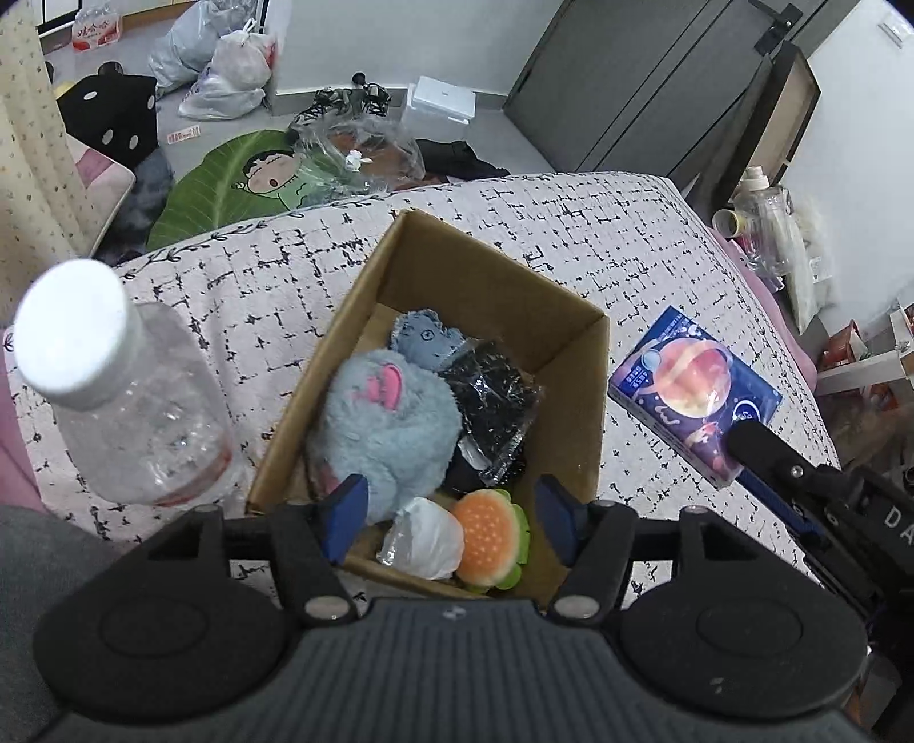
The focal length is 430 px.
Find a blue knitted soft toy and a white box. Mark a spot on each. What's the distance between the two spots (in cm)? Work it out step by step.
Blue knitted soft toy: at (388, 424), depth ≈ 21.0 cm
White box: at (439, 112), depth ≈ 105.4 cm
Offset in the image plane ≈ 79.7 cm
Depth offset = 105.4 - 21.0 = 84.4 cm
Total distance = √(offset in the image plane² + depth offset²) = √(79.7² + 84.4²) = 116.1 cm
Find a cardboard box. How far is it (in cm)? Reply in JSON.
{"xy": [423, 262], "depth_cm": 27.7}
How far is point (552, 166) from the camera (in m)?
1.385
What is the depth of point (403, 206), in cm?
35.7
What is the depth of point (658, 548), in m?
0.087
